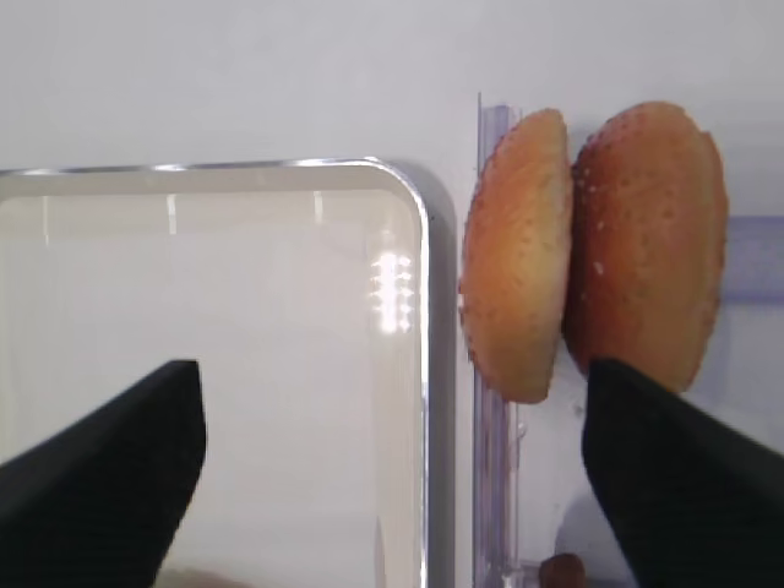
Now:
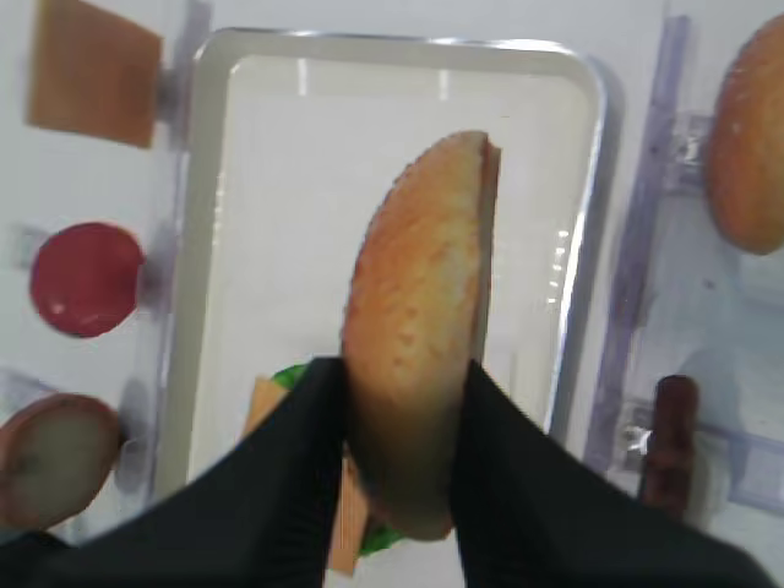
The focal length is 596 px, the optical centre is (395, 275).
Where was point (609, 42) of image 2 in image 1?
[425, 146]
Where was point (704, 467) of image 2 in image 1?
out of view
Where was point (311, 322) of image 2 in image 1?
hidden
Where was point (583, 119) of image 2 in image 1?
[411, 236]
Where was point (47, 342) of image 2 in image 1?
out of view
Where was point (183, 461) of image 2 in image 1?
out of view
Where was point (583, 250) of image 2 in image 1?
[436, 388]
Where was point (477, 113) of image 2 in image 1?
[289, 237]
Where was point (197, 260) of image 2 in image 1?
out of view
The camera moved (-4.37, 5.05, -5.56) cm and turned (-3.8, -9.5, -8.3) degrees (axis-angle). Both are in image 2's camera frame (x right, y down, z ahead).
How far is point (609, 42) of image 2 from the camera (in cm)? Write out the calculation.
Same point in image 1: (425, 146)
Lens distortion: small
Without the rotation = (425, 146) rotated by (3.8, 9.5, 8.3) degrees = (549, 113)
Parallax in y = 113 − 42 = 71 px
Pixels from centre = 113 − 275 = -162 px
Depth = (focal length × move down − pixels from centre × move ahead) / parallax = (596 × 5.05 − (-162) × (-5.56)) / 71 = (3009.8 − 900.72) / 71 = 2109.08 / 71 = 29.7 cm
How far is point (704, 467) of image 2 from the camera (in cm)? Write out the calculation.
Same point in image 1: out of view, so can't triangulate
Depth by eye ≈ 28.4 cm
